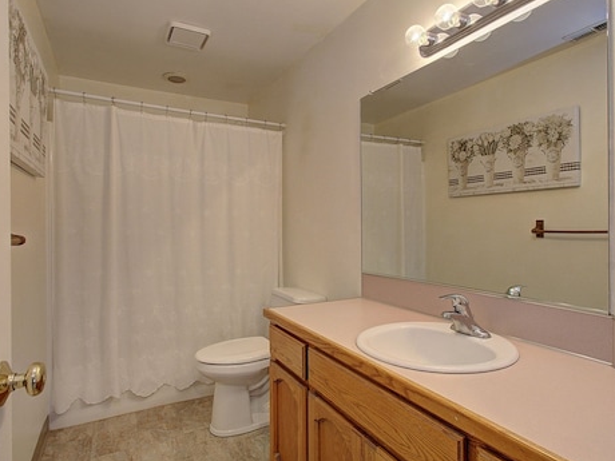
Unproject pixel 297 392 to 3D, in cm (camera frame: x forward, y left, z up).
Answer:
(143, 4, -63)

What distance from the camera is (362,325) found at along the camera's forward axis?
1.41 meters

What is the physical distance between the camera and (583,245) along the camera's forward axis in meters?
1.05

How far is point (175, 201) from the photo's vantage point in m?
2.54

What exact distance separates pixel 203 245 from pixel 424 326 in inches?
68.9

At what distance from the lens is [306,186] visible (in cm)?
255

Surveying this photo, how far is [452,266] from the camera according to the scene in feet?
4.87

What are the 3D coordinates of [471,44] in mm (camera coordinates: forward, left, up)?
(1398, -629, 712)

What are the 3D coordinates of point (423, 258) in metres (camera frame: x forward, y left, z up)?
(1.63, -0.51, -0.12)

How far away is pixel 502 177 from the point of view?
131 cm

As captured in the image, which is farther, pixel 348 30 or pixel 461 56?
pixel 348 30

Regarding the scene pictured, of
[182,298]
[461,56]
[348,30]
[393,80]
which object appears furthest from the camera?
[182,298]

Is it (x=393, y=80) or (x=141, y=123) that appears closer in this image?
(x=393, y=80)

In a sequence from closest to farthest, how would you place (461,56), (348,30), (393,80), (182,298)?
1. (461,56)
2. (393,80)
3. (348,30)
4. (182,298)

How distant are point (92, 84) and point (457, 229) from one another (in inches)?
119

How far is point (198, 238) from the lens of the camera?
2.60 metres

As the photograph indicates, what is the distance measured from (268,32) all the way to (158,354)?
219 centimetres

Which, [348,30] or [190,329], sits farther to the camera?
[190,329]

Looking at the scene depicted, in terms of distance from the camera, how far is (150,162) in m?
2.47

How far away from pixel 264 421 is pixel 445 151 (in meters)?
1.86

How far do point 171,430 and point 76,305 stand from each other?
0.95 m

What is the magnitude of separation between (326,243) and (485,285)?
1117 millimetres

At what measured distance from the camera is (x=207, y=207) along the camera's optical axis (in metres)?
2.63
